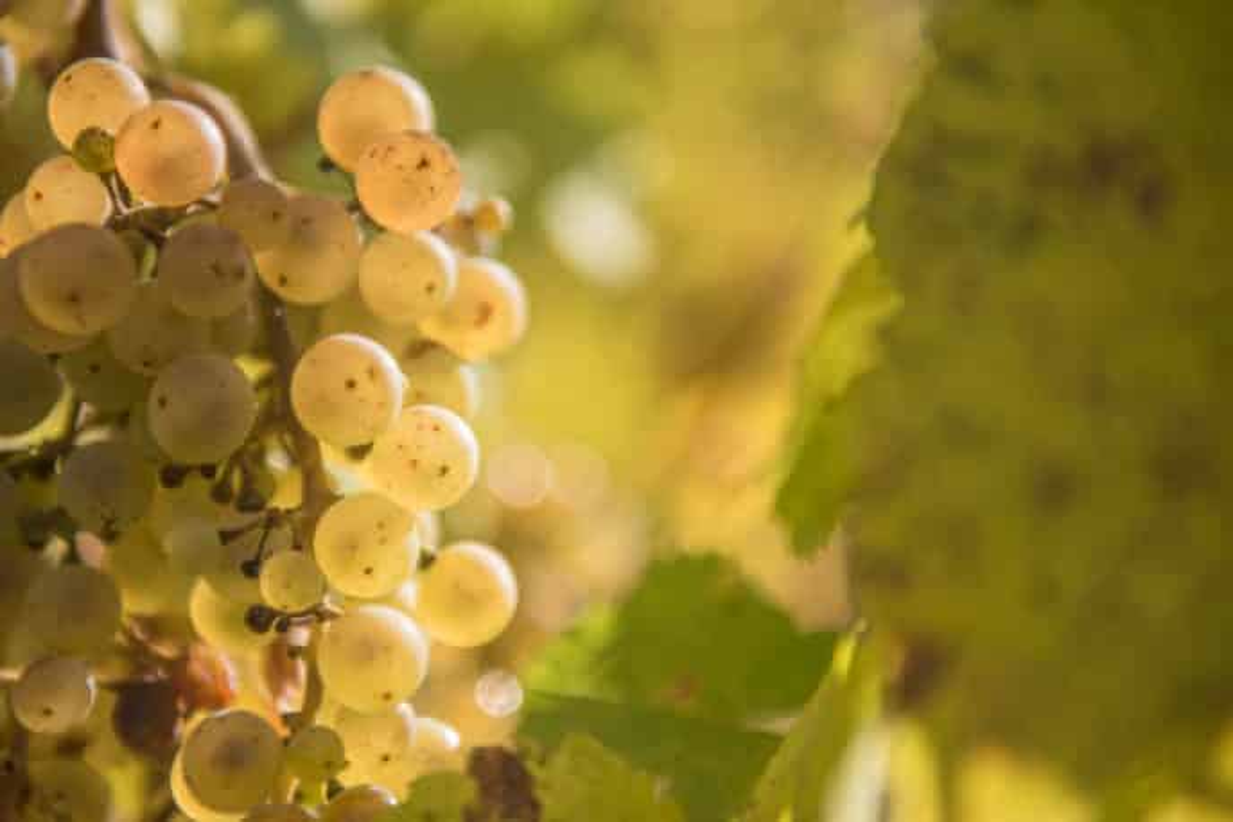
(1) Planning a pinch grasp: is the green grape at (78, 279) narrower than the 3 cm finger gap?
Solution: Yes
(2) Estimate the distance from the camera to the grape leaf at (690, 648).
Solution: 36.7 cm
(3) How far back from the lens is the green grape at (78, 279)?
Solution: 29.4 cm
